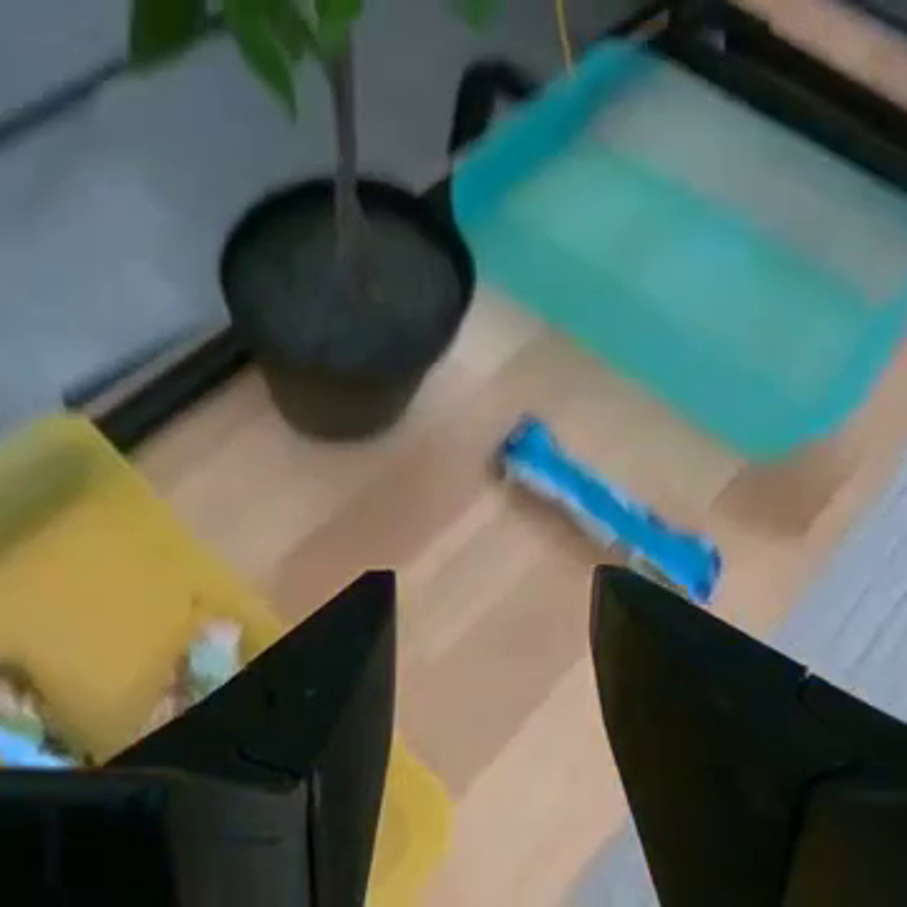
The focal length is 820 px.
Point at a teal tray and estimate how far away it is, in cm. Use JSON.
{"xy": [729, 263], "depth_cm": 55.0}
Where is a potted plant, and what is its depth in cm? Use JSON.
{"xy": [343, 268], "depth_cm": 38.1}
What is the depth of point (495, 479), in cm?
45.2
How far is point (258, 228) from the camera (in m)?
0.406
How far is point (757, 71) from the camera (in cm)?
63.3
